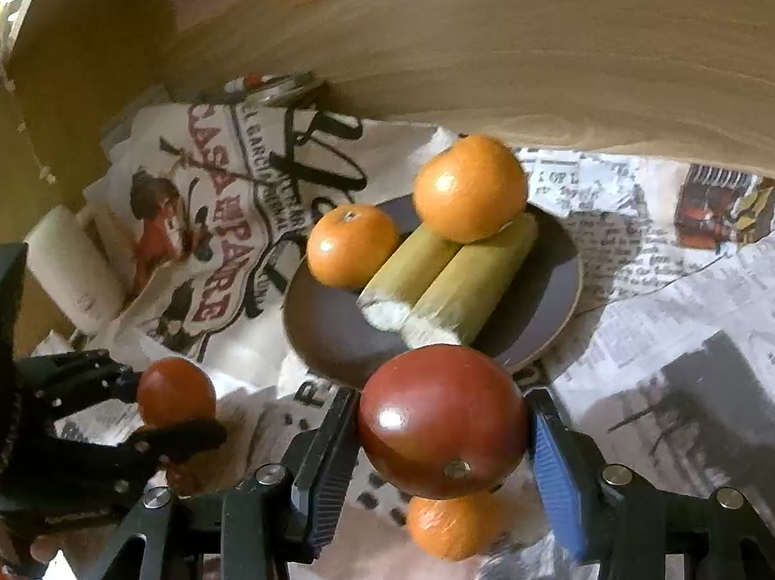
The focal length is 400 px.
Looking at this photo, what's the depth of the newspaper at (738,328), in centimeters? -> 19.3 centimeters.
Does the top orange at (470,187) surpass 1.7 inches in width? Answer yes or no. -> Yes.
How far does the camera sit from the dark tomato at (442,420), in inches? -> 3.8 inches.
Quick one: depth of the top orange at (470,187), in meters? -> 0.198 meters.
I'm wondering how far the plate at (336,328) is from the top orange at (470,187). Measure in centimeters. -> 12.0 centimeters.
